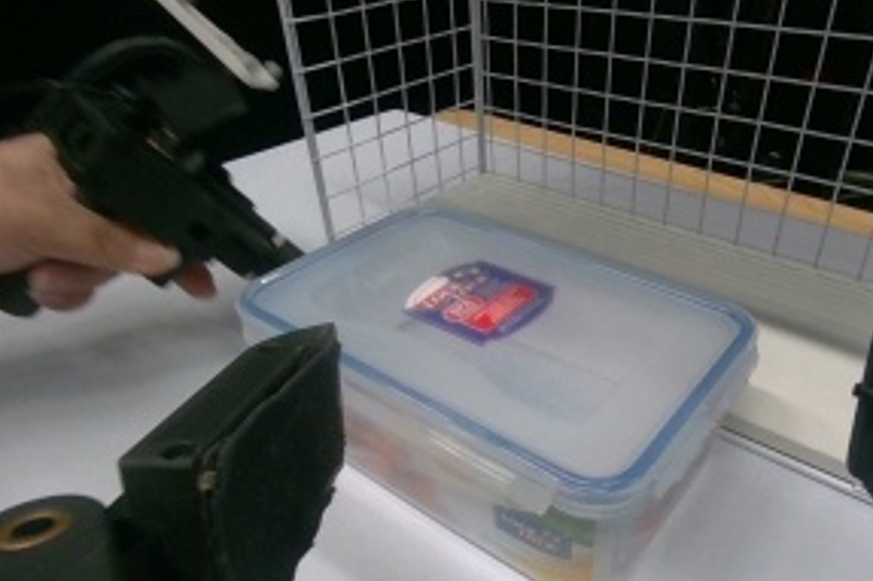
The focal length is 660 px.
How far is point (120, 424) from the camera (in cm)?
31.0
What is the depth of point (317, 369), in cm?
8.3
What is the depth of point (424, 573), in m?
0.245
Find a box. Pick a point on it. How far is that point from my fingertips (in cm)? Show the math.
Where the fingertips would meet: at (583, 372), depth ≈ 11.2 cm
Box: at (503, 393), depth ≈ 22.3 cm
Ahead = object depth - fingertip depth = 22.3 - 11.2 = 11.1 cm
Right of the fingertips ≈ -1.8 cm
Down from the fingertips ≈ 1.4 cm
Total distance = √(ahead² + right² + down²) = √(11.1² + (-1.8)² + 1.4²) = 11.3 cm
